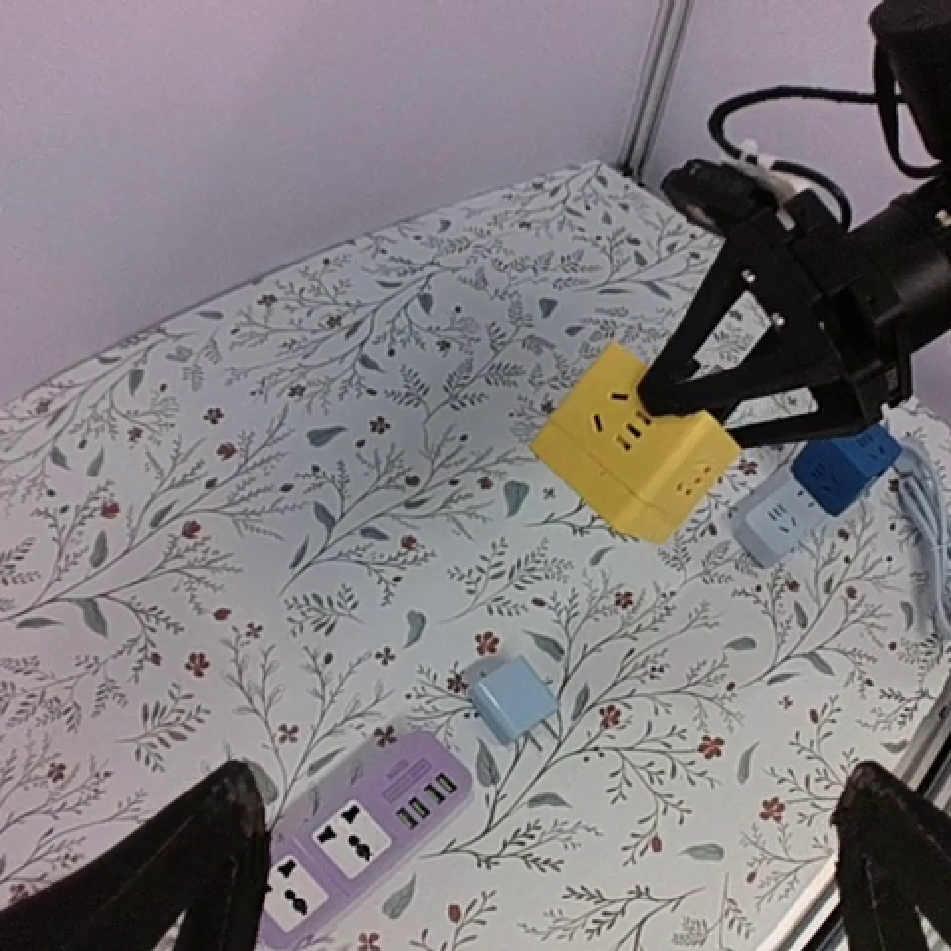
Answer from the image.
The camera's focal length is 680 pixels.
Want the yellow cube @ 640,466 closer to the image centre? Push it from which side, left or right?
right

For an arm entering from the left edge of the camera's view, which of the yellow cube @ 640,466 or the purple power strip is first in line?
the purple power strip

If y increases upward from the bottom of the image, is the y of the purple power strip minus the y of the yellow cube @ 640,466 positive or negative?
negative

